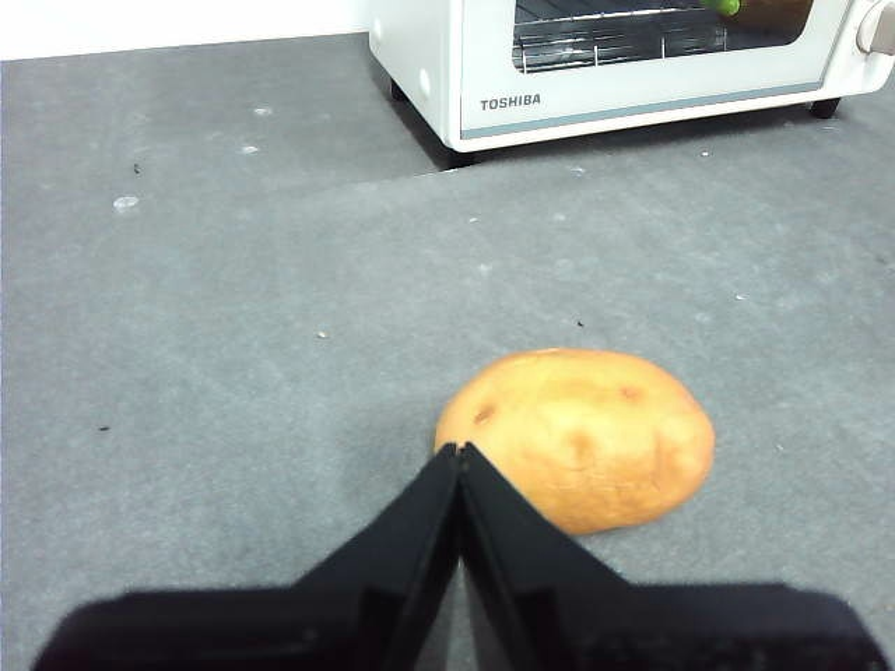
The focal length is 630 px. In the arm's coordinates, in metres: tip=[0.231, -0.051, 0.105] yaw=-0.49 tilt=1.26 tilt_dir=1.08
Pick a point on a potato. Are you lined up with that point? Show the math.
Potato: at (581, 435)
Going straight down, the gripper lands: below the image
Offset right in the image ≈ 0.037 m
Offset up in the image ≈ 0.055 m
Image right, in the arm's axes = (cos(yaw), sin(yaw)) = (cos(-0.49), sin(-0.49)) = (0.882, -0.471)
Image up, in the arm's axes = (-sin(yaw), cos(yaw)) = (0.471, 0.882)
Move = offset right · image right + offset up · image up = 0.037 · (0.882, -0.471) + 0.055 · (0.471, 0.882) = (0.059, 0.031) m
Goal = tip + move = (0.231, -0.051) + (0.059, 0.031) = (0.290, -0.020) m
Length of the move = √(0.059² + 0.031²) = 0.067 m
Lined up (within 0.02 m)? 0.067 ≥ 0.02, so no
